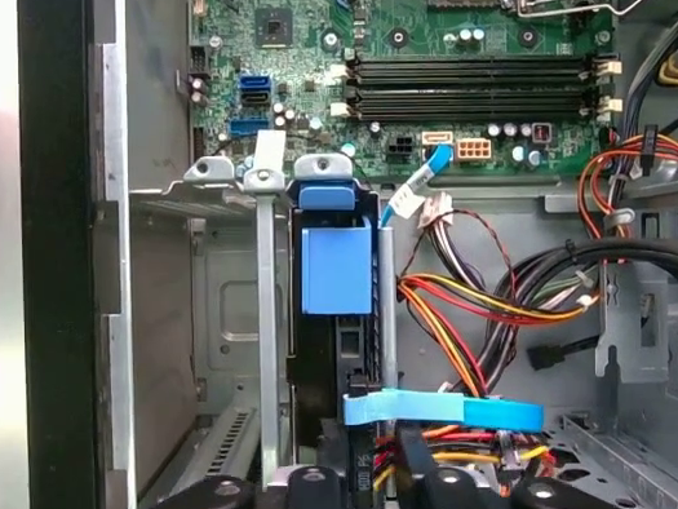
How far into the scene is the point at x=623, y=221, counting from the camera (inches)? roughly 11in
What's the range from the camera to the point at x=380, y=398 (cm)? roughly 15cm
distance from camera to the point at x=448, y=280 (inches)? roughly 10in
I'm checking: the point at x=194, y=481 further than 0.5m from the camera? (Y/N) N
